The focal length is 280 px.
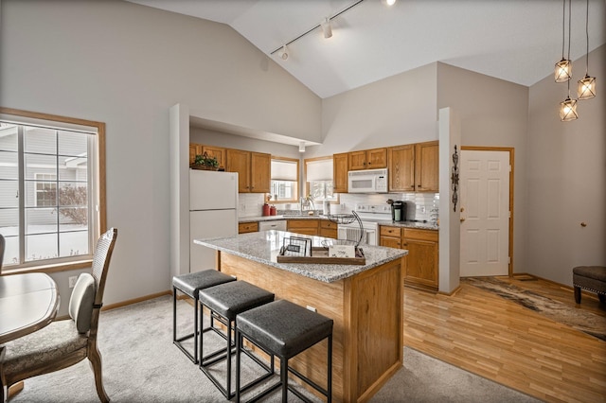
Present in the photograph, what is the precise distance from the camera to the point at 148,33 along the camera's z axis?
3527mm

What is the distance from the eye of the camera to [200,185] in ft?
12.4

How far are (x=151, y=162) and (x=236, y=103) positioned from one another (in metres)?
1.63

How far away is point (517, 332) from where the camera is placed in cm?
274

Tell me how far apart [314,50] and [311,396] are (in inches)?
186

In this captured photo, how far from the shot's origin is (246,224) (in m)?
4.60

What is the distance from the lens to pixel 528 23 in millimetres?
3354

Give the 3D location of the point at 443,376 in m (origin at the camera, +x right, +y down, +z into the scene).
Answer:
(1.06, 1.31, 2.08)

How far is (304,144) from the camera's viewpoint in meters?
5.80

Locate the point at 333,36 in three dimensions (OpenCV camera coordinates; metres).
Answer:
(0.46, -2.49, 4.16)

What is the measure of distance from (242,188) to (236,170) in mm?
339

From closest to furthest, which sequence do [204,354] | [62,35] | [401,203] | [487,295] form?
1. [204,354]
2. [62,35]
3. [487,295]
4. [401,203]

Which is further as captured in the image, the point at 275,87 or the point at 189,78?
the point at 275,87

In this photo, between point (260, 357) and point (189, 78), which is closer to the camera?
point (260, 357)

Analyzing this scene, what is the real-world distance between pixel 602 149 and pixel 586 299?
6.48 feet

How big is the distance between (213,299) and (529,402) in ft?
7.30

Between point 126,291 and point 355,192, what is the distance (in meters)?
3.80

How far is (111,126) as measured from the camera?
3271 millimetres

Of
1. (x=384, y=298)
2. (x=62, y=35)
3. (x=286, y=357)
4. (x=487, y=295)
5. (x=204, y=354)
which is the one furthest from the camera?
(x=487, y=295)

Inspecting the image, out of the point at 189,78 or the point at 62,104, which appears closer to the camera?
the point at 62,104

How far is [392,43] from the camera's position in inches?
159

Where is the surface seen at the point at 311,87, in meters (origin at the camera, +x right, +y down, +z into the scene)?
(0.17, -2.34, 5.68)

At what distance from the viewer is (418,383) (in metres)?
1.99
